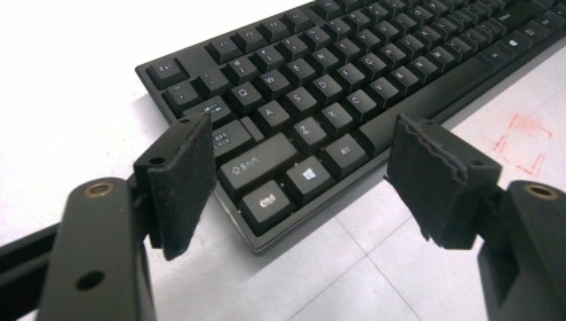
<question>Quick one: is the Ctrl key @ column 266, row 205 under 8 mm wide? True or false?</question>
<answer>False</answer>
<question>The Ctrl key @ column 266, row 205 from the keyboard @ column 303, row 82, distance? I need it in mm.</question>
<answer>79 mm</answer>
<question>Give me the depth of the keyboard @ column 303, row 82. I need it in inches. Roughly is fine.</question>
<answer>7 in</answer>
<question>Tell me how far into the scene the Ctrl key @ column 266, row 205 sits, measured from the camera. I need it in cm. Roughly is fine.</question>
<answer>13 cm</answer>
